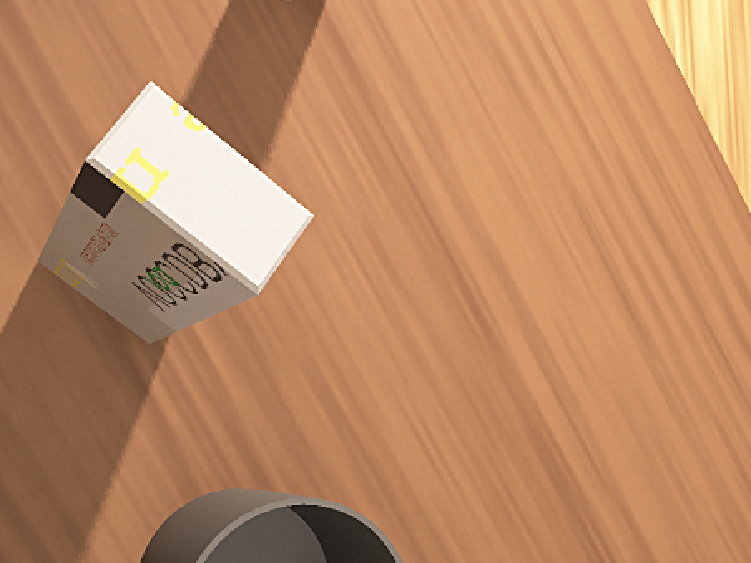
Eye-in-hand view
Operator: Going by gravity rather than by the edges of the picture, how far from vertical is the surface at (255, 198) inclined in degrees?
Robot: 90 degrees
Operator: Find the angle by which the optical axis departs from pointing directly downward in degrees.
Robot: 26 degrees
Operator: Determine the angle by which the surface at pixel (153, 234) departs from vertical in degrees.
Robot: 0 degrees
